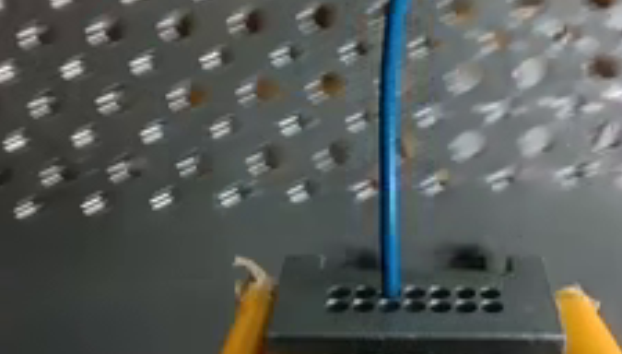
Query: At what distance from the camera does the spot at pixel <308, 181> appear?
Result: around 24.4 cm
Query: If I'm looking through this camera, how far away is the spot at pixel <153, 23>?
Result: around 24.4 cm
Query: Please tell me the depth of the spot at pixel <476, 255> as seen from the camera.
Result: around 24.0 cm
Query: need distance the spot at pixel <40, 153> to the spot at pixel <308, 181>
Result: around 7.8 cm
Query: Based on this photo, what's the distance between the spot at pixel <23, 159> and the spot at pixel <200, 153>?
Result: around 5.1 cm
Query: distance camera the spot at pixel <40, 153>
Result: around 25.2 cm
